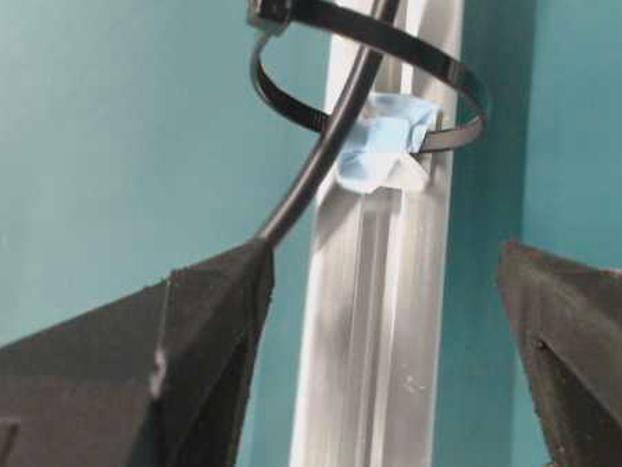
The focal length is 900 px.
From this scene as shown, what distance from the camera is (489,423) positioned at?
0.213m

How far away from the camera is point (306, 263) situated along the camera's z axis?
0.219m

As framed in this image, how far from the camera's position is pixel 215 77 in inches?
9.03

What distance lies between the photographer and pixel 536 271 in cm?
13.1

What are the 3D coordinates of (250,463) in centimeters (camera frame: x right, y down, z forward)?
(-1.4, 5.4, 21.4)

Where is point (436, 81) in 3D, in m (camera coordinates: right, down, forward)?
(0.028, -0.034, 0.198)

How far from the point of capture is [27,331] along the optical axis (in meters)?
0.222

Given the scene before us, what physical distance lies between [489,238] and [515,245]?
0.076m

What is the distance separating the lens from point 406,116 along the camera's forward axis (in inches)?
7.54

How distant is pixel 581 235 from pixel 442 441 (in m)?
0.060

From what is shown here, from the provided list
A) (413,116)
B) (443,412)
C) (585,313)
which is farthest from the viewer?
(443,412)

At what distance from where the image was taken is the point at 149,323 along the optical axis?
106 mm

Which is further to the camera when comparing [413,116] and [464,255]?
[464,255]

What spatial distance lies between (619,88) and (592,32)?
0.052 feet

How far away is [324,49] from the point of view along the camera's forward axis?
22.8cm

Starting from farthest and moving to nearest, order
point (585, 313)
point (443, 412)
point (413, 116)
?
point (443, 412) → point (413, 116) → point (585, 313)

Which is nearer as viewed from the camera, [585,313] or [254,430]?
[585,313]

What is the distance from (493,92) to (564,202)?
3.3 centimetres

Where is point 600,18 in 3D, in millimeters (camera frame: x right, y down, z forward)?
(74, -55, 227)

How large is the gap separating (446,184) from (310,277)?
1.41 inches

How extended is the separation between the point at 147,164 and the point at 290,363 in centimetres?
6.1

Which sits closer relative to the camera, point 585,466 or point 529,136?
point 585,466

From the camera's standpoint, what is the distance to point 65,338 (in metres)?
0.100
